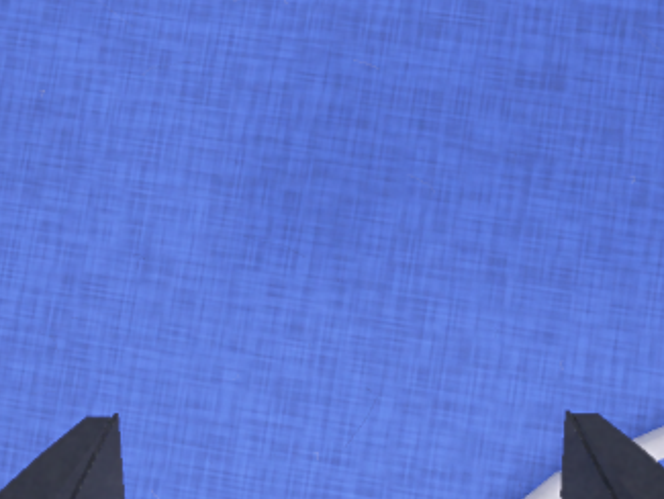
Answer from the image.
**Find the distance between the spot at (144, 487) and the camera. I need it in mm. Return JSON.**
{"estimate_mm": 229}

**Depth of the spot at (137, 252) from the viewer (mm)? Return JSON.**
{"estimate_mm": 232}

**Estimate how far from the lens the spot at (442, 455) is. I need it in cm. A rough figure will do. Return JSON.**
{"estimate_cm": 22}

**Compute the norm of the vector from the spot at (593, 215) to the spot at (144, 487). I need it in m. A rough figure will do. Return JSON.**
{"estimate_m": 0.13}

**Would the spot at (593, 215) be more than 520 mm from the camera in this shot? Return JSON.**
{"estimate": false}

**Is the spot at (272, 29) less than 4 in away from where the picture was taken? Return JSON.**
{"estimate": false}

